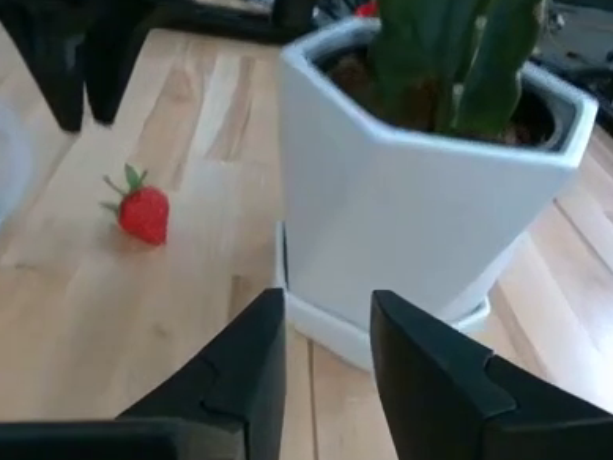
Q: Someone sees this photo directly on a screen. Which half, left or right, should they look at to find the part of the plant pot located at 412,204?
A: right
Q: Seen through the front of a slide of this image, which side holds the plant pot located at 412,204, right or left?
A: right
